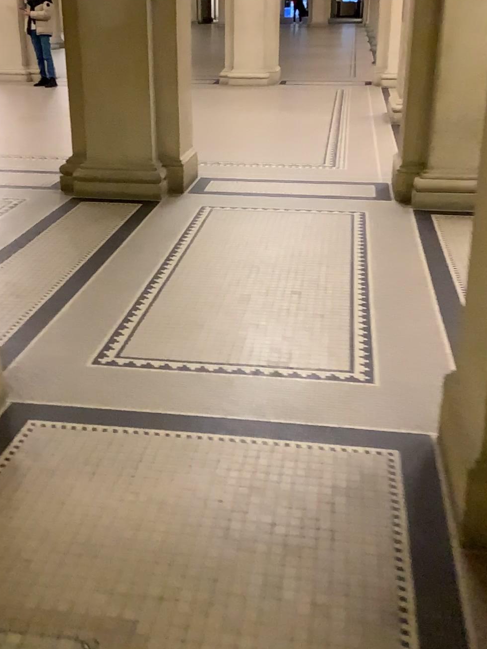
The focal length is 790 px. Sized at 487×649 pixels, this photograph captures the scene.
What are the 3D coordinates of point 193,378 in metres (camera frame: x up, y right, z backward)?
(-0.23, -0.21, -3.30)

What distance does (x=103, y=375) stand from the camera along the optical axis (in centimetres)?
333

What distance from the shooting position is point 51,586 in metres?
2.16

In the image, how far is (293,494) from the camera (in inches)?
101

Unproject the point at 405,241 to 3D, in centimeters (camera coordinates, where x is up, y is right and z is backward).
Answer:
(53, 102, -499)

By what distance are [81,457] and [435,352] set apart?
5.36 feet

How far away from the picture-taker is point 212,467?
8.85 ft

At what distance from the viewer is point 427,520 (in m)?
2.44

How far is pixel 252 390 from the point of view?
127 inches

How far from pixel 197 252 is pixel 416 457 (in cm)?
235

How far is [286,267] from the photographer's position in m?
4.53

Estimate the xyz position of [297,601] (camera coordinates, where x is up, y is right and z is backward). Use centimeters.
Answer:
(-72, 14, -212)

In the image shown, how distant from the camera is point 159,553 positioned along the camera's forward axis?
229 cm

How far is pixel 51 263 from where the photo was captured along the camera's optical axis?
14.9 ft
